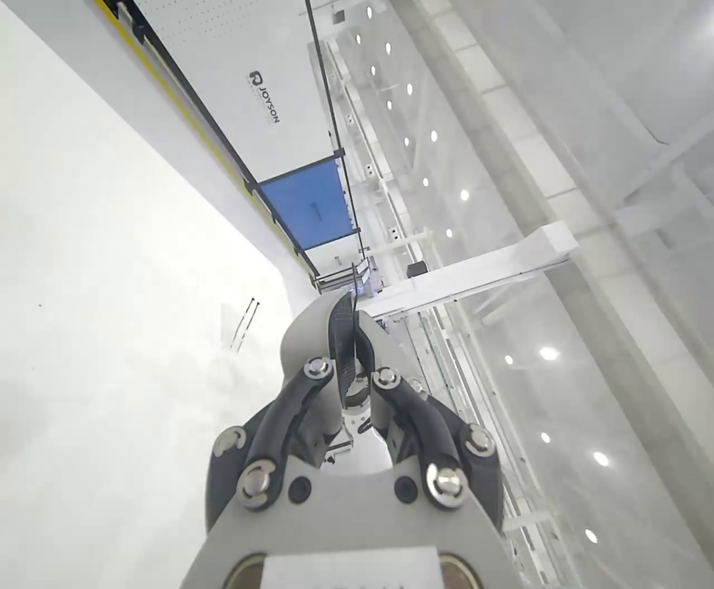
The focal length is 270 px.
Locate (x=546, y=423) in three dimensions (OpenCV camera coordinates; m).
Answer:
(3.189, 1.865, 4.147)

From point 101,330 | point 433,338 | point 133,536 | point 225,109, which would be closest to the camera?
point 133,536

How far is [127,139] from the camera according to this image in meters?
0.338

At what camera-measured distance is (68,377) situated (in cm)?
19.5

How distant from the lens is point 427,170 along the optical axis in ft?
17.825

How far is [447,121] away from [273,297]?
5.568 meters

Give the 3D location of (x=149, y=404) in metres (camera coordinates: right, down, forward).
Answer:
(-0.212, 0.096, 0.257)

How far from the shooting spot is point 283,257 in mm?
2856

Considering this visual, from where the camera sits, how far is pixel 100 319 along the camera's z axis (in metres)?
0.235

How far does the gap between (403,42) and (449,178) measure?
2927 mm

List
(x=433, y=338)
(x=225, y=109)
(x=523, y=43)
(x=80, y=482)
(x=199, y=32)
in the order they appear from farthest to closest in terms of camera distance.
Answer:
(x=433, y=338) > (x=523, y=43) > (x=225, y=109) > (x=199, y=32) > (x=80, y=482)

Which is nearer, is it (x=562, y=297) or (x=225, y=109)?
(x=225, y=109)

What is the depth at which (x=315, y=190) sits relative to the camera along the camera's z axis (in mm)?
2651

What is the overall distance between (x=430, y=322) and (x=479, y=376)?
1.514m

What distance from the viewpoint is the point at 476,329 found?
5.434 meters

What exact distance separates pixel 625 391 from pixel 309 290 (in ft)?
13.800

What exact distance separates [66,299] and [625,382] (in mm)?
4602

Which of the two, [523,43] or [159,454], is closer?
[159,454]

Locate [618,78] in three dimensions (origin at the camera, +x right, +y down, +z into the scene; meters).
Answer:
(2.696, -2.389, 2.407)

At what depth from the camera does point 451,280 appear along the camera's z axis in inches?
159.52

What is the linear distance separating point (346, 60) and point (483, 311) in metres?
6.480

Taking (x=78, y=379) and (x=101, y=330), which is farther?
(x=101, y=330)

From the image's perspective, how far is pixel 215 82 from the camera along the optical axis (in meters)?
1.721
